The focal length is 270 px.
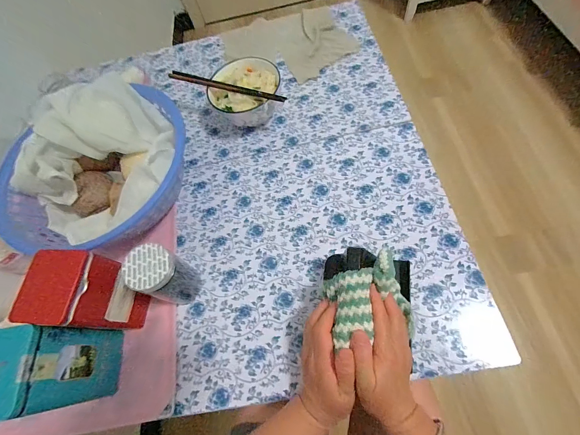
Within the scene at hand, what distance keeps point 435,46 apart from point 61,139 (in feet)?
5.543

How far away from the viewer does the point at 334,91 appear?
0.562 m

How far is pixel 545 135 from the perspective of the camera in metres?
1.110

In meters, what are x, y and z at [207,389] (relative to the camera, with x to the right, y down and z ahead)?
(-0.112, 0.232, 0.370)

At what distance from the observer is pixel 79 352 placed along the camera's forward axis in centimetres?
33.0

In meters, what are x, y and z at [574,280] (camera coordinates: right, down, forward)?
(0.949, 0.211, 0.914)

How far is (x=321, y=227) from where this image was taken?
1.447 feet

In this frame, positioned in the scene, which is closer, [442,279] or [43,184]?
[442,279]

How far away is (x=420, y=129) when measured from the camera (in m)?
1.191

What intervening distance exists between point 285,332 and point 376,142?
0.358 metres

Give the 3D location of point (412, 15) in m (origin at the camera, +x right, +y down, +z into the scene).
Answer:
(0.674, -1.110, 1.511)

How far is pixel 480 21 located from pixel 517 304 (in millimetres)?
1554

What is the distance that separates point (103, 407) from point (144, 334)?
0.318 ft

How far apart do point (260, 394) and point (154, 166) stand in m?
0.360

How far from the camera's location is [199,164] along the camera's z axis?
0.529 metres

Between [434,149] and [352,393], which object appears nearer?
[352,393]

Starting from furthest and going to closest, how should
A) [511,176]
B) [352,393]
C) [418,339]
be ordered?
[511,176], [418,339], [352,393]

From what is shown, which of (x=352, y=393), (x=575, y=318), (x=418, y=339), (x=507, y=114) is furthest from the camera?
(x=507, y=114)

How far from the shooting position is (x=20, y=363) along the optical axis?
273 mm

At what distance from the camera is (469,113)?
1.220 metres

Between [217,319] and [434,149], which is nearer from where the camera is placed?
[217,319]

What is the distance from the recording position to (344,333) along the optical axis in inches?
11.52

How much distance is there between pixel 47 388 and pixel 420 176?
0.562 meters
